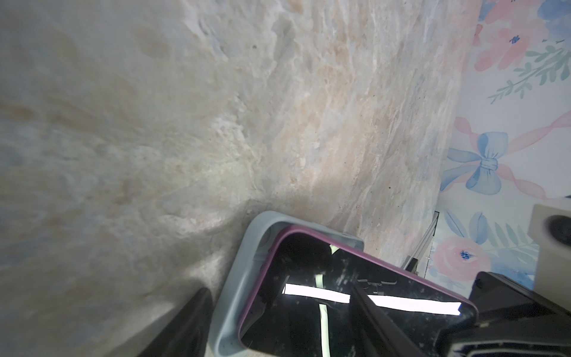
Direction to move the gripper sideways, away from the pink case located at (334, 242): left.
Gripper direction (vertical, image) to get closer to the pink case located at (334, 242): up.
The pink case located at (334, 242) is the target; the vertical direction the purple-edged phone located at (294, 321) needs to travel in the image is up.
